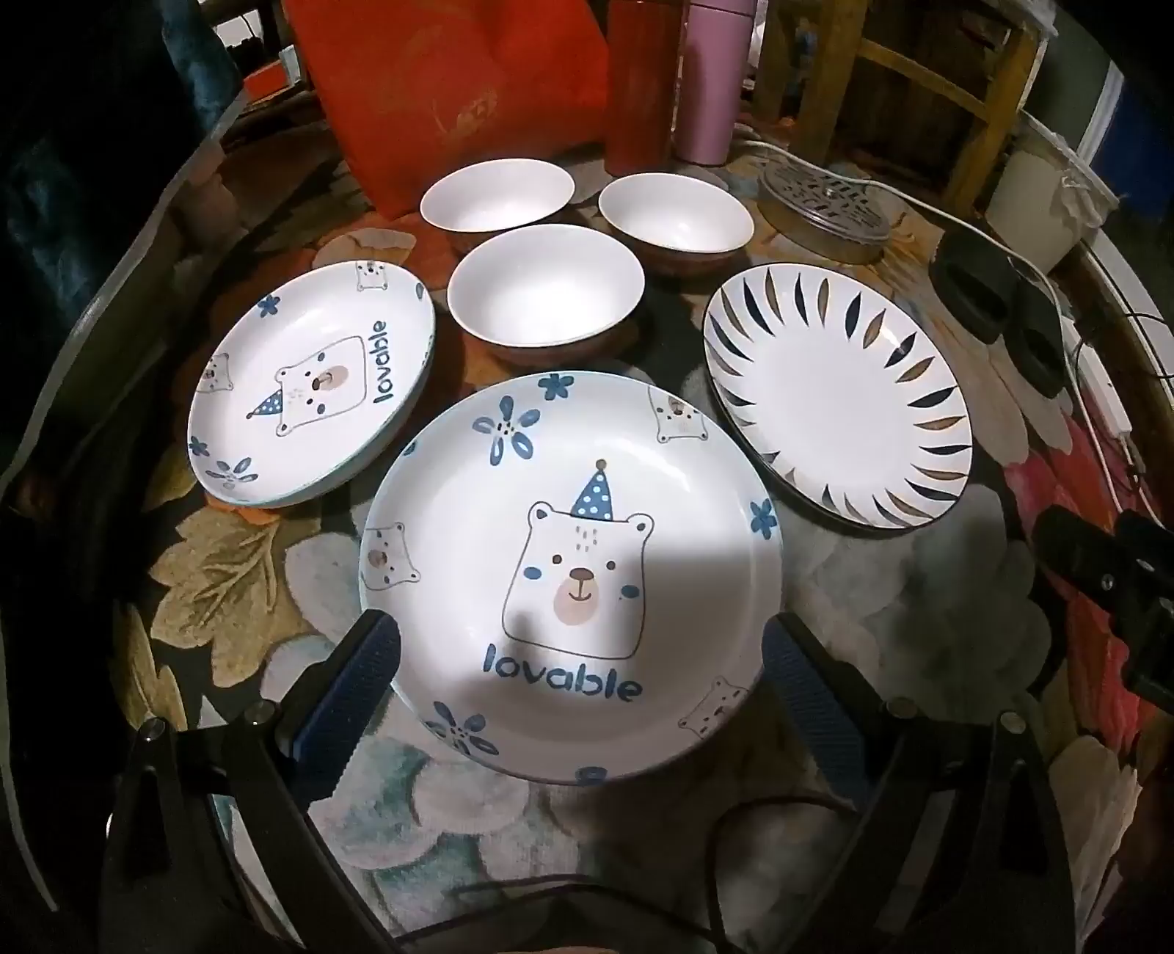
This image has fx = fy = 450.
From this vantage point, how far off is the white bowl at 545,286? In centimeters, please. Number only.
26.4

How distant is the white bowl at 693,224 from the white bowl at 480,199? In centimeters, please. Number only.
16.9

